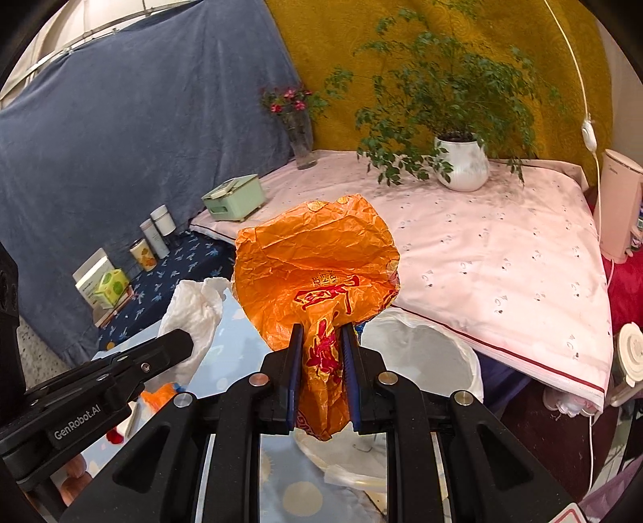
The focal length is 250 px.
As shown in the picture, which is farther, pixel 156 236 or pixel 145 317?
pixel 156 236

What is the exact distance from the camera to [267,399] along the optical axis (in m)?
0.07

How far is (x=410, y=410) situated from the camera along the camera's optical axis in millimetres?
62

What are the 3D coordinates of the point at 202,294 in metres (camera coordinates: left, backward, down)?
(0.082, -0.155, 0.016)

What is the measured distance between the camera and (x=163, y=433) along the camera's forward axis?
50mm

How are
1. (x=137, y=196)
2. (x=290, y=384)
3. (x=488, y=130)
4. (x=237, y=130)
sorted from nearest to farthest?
(x=290, y=384), (x=488, y=130), (x=137, y=196), (x=237, y=130)

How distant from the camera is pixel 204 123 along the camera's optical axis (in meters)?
0.88

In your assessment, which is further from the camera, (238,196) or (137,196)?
(137,196)

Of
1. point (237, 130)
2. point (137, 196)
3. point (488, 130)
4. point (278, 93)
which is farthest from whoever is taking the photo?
point (237, 130)

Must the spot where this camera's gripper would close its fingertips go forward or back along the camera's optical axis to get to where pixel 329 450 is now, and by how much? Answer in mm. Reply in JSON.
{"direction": "forward", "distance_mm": 119}

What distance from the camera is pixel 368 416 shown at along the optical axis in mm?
66

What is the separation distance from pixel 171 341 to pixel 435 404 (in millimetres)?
133

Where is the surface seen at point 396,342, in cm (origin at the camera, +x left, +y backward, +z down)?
(-11.9, -38.2, 11.8)

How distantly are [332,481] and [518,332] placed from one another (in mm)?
290

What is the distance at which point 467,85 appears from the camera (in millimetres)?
373

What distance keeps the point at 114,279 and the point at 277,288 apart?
980 mm

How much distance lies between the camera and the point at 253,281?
0.389 ft

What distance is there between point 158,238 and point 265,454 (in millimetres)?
1023

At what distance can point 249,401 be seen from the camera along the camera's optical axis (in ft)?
0.22

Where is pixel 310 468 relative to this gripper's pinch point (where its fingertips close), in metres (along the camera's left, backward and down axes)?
(0.017, -0.100, 0.201)

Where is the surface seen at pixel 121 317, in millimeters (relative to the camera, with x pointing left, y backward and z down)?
(748, -684, 173)

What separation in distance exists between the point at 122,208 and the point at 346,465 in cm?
115.8

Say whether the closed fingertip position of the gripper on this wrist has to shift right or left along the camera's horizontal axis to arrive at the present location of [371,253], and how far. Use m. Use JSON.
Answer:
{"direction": "right", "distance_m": 0.021}

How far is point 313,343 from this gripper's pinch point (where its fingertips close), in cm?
3.1

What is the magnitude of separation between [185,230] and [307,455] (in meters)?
1.11

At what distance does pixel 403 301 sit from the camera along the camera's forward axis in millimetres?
350
